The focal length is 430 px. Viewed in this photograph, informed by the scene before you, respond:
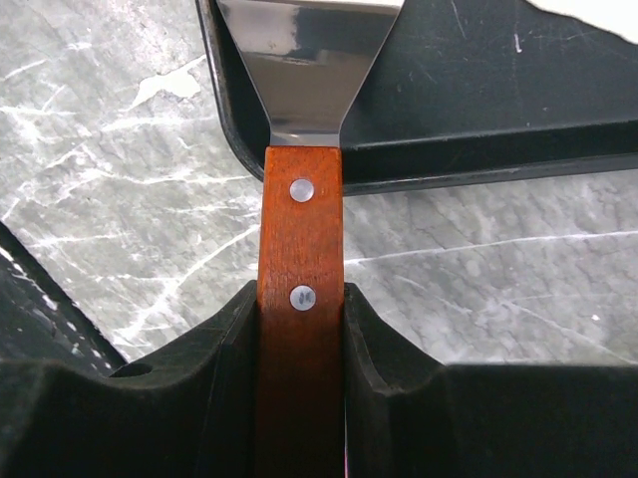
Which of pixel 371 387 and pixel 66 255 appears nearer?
pixel 371 387

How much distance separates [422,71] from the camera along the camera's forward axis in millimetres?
184

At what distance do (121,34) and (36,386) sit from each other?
0.642ft

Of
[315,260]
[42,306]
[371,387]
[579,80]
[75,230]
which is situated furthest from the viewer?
[42,306]

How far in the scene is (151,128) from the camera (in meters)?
0.204

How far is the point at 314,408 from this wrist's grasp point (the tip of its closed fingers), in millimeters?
47

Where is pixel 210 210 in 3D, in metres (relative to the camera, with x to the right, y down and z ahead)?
(-0.055, -0.014, 0.218)

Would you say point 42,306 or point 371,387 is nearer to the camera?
point 371,387

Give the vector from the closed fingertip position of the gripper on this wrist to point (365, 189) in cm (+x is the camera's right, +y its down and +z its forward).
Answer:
(2.7, -4.1, 5.3)

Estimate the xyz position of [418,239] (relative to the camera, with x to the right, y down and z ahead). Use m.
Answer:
(0.050, 0.000, 0.217)

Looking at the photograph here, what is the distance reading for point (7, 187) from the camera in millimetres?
221

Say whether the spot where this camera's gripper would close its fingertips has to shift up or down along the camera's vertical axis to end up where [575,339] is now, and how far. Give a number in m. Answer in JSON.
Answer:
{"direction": "down", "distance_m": 0.037}

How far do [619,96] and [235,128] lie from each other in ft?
0.538

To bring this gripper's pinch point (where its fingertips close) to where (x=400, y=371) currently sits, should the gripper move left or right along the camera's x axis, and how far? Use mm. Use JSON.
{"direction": "right", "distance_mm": 19}

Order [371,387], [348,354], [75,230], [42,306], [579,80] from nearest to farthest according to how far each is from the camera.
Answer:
[371,387] < [348,354] < [579,80] < [75,230] < [42,306]

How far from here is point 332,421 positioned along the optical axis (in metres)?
0.109

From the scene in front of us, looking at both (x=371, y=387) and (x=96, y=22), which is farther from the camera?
(x=96, y=22)

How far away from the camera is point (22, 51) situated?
7.59 inches

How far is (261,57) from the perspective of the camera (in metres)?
0.139

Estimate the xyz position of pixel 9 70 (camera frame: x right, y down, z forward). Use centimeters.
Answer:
(-14.2, -7.8, 19.7)

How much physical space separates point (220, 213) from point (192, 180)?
0.021 m

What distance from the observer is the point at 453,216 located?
211 millimetres

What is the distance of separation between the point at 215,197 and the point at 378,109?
0.089 meters

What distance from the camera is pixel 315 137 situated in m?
0.135

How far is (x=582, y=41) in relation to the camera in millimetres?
175

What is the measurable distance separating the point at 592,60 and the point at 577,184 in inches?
2.16

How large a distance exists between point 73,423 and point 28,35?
0.706 ft
